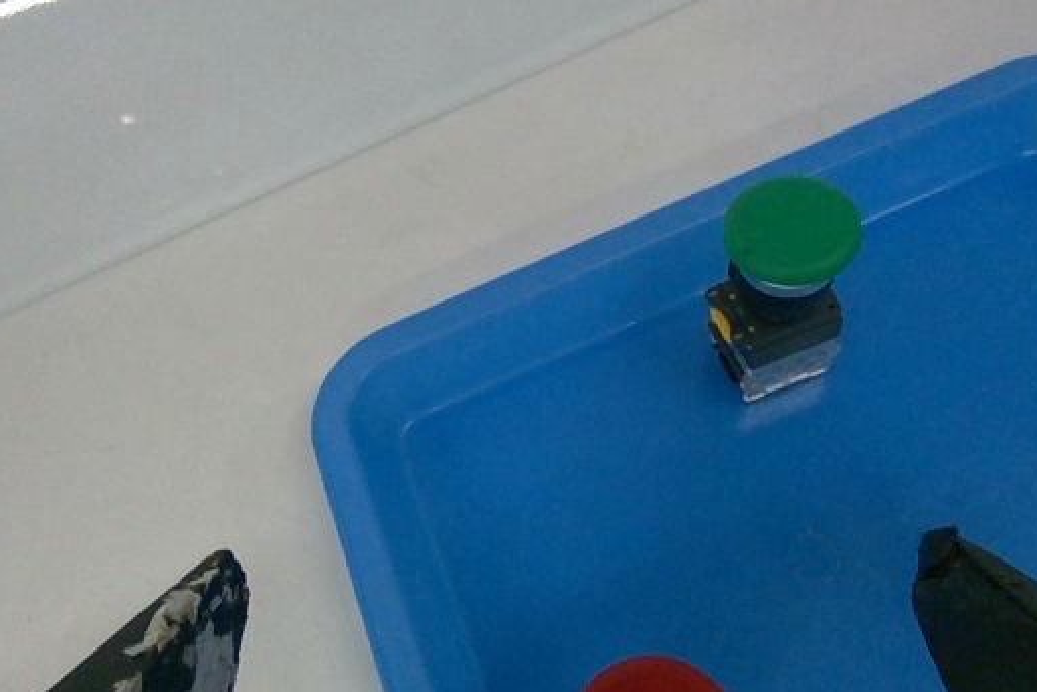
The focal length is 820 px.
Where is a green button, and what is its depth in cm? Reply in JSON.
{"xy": [791, 231], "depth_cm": 22.3}
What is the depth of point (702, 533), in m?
0.263
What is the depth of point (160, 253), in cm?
37.3
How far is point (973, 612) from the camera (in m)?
0.088
